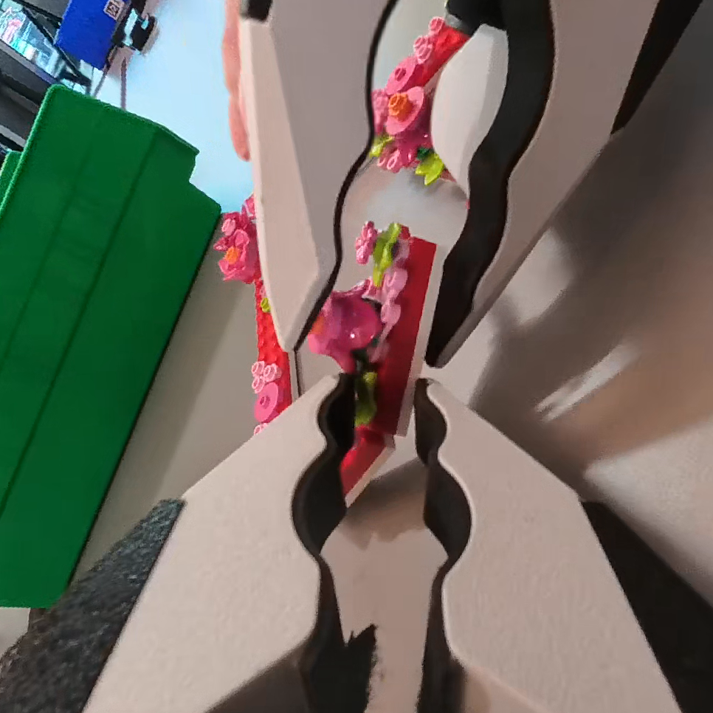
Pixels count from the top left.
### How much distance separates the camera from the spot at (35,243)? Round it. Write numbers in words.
Thirty-two centimetres

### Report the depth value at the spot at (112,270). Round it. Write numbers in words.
Thirty-four centimetres

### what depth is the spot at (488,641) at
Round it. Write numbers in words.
Seven centimetres

